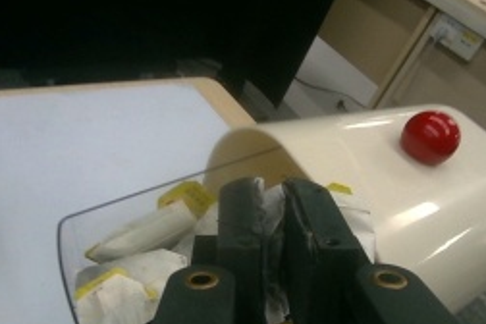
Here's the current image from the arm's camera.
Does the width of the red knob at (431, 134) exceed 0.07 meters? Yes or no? No
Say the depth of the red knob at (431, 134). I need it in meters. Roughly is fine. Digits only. 0.20
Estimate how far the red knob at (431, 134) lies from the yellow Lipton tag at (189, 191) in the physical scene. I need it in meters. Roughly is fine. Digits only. 0.12
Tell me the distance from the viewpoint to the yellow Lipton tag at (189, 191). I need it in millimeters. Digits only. 215
